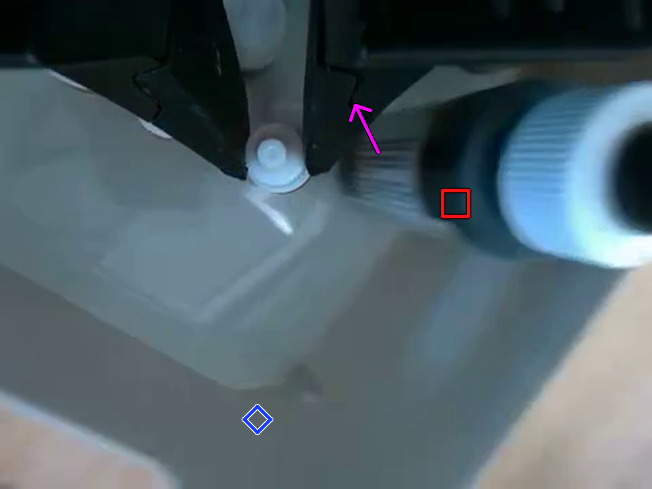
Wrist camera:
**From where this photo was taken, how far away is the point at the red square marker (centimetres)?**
About 7.9 cm from the camera.

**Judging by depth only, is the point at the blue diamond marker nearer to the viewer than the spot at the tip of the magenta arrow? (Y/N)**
N.

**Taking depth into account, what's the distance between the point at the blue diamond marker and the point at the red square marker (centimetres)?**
Around 11.7 cm.

